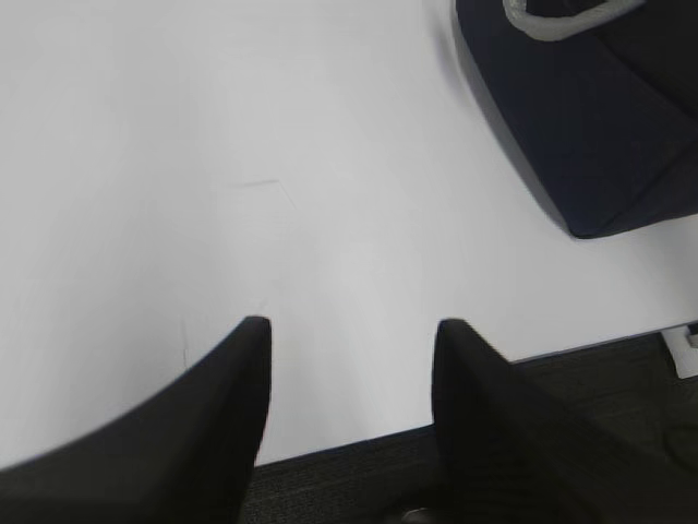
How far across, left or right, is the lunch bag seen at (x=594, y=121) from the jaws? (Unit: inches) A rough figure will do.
Roughly 6 inches right.
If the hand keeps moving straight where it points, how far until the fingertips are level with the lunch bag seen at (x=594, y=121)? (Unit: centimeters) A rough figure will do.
The lunch bag seen at (x=594, y=121) is 24 centimeters ahead.
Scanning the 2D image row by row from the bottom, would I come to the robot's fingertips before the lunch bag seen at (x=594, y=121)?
Yes.
